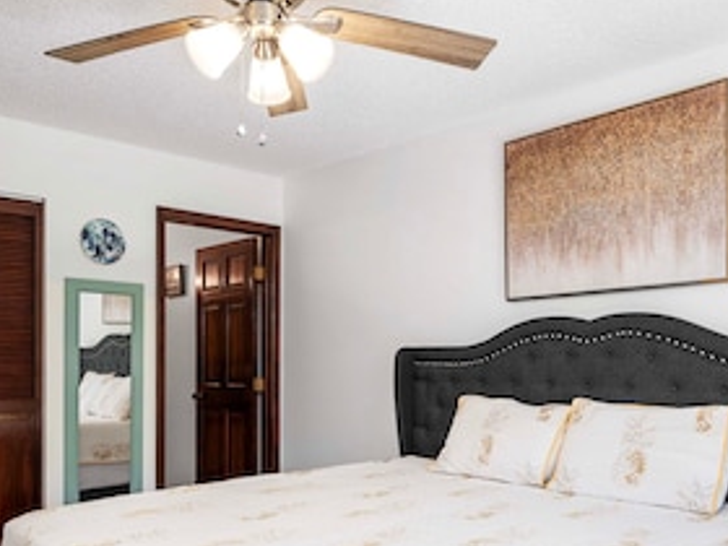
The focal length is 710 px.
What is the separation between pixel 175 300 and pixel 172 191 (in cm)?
179

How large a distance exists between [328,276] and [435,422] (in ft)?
4.53

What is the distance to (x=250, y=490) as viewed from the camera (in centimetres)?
270

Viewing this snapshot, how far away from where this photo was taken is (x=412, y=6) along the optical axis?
8.73 feet

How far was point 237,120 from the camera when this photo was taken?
3.94 metres

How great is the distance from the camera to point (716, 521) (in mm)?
2243

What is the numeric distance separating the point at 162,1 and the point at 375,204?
2.02m

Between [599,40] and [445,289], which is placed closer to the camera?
[599,40]

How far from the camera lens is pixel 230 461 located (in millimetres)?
5189

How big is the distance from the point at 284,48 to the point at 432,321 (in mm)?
2178

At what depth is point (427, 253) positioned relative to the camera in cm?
409

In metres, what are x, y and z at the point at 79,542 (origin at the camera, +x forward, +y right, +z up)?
(1.94, -0.81, -0.77)

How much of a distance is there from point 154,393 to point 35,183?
1371 mm

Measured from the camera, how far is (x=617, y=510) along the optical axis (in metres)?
2.37

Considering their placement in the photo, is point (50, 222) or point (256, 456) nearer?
point (50, 222)

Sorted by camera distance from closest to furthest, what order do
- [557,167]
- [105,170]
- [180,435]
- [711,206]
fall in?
[711,206], [557,167], [105,170], [180,435]

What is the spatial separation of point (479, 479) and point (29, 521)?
1.76m

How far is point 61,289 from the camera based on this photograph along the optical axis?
13.2 ft

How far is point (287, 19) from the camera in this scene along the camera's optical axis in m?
2.08

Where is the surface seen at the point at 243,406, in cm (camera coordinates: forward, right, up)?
(514, -89, -100)

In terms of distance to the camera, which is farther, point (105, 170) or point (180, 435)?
point (180, 435)

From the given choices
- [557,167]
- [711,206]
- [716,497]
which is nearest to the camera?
[716,497]

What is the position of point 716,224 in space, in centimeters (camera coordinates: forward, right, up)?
(289, 140, 17)
